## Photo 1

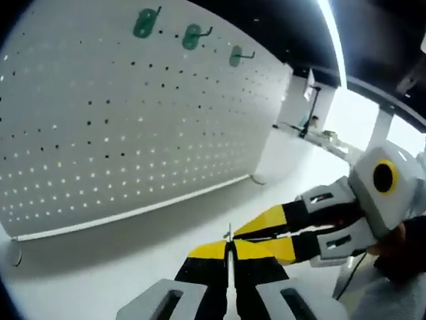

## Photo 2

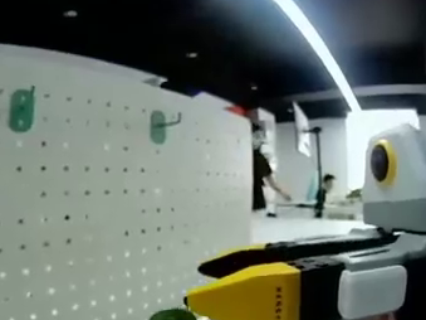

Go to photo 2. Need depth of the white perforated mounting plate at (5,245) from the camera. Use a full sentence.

The white perforated mounting plate at (5,245) appears at a camera distance of 7.3 in.

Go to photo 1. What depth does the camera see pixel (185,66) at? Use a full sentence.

Pixel (185,66) lies at roughly 8.5 in from the camera.

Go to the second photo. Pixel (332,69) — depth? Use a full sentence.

Pixel (332,69) has a depth from the camera of 131.9 in.

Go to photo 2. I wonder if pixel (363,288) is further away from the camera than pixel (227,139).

Nope

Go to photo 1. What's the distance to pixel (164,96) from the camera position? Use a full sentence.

Pixel (164,96) has a depth from the camera of 8.7 in.

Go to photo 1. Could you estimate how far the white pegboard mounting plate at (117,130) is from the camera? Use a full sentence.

The white pegboard mounting plate at (117,130) has a depth from the camera of 7.7 in.

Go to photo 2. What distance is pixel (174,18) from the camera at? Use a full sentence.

The camera is separated from pixel (174,18) by 104.1 in.

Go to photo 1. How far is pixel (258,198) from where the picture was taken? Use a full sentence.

Looking through the camera, pixel (258,198) is about 16.7 in away.

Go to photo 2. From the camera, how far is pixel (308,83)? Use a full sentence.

The estimated depth of pixel (308,83) from the camera is 175.3 in.

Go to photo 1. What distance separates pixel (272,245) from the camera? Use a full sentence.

The camera sees pixel (272,245) at a depth of 4.2 in.

